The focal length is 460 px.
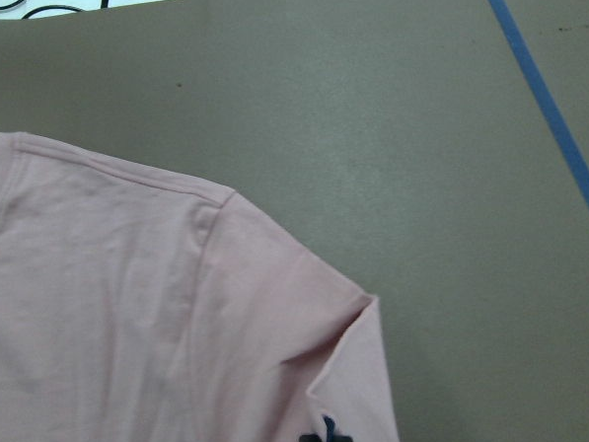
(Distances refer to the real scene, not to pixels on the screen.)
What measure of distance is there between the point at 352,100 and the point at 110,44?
0.544 ft

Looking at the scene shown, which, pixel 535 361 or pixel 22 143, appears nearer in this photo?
pixel 535 361

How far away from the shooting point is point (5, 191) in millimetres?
254

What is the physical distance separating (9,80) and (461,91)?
28.7 cm

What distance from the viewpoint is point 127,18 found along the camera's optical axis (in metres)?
0.312

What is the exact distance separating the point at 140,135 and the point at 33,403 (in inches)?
5.94

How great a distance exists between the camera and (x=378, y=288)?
22.8cm

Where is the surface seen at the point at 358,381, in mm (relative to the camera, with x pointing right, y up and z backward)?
(25, -62, -178)

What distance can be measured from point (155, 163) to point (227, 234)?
2.52 inches

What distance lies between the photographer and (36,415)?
205mm

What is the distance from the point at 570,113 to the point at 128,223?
0.262m

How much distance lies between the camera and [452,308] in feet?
0.732

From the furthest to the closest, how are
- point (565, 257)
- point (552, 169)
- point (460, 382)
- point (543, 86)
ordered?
point (543, 86) → point (552, 169) → point (565, 257) → point (460, 382)

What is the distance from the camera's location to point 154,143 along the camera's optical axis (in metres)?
0.268

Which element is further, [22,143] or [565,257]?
[22,143]

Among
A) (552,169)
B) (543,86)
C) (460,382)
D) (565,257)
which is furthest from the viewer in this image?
(543,86)

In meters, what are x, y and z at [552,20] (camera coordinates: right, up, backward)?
(0.172, 0.134, -0.304)

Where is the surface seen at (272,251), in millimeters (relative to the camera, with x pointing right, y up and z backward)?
(-11, -16, -236)

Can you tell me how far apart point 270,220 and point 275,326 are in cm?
5.6

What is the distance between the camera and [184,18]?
1.022ft

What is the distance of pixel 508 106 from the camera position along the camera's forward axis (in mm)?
274

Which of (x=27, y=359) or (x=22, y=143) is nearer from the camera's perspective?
(x=27, y=359)

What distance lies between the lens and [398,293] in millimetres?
227
